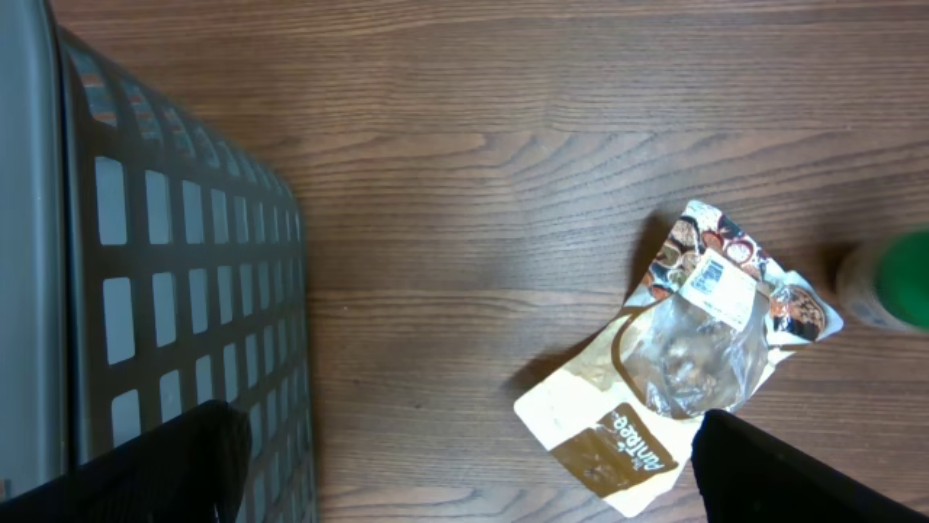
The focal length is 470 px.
**Question:** left/right distance from the fingertips to the bottle
Use inches.
**Answer:** 10.4 inches right

**Question:** 10 inches forward along the gripper axis — would that still leave it short of the bottle? (yes/no)
**Answer:** No

**Question:** Estimate the camera's range to the white label. Use inches.
**Answer:** ~12.5 inches

